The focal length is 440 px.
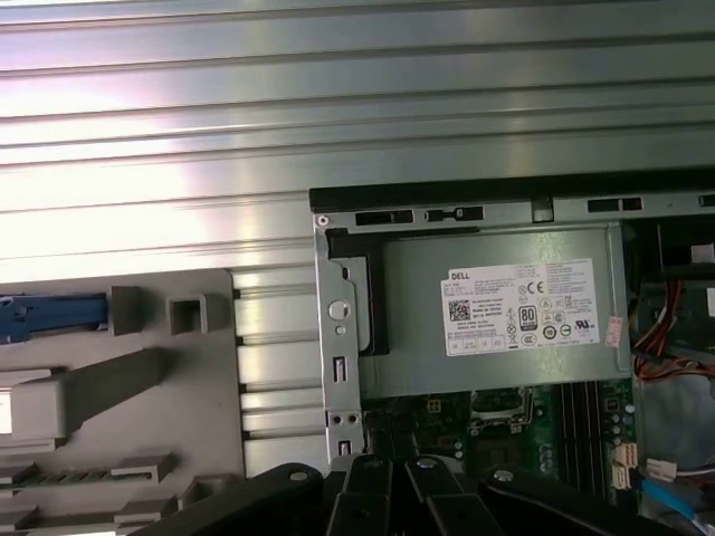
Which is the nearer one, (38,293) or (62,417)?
(62,417)

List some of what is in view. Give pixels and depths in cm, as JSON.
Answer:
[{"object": "disk", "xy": [50, 316], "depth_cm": 26.6}]

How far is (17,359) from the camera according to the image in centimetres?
35.6

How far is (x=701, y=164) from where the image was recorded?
38.2 centimetres

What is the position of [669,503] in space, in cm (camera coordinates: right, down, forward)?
(22.7, 16.7, 31.8)

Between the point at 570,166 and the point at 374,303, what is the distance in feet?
0.886

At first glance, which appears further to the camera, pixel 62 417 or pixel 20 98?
pixel 20 98

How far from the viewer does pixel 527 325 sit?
21.8 cm

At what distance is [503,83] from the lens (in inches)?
14.93

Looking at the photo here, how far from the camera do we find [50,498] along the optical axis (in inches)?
13.94

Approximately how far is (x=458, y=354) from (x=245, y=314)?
0.210 metres

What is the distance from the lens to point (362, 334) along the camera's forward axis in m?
0.202

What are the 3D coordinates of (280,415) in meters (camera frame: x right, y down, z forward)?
(-0.064, 0.119, 0.368)

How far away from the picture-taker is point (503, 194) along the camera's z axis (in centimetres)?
20.8

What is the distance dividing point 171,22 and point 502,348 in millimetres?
375

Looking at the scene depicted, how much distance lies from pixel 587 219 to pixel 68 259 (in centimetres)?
38.6

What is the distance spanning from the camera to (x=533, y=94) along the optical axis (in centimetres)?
38.0
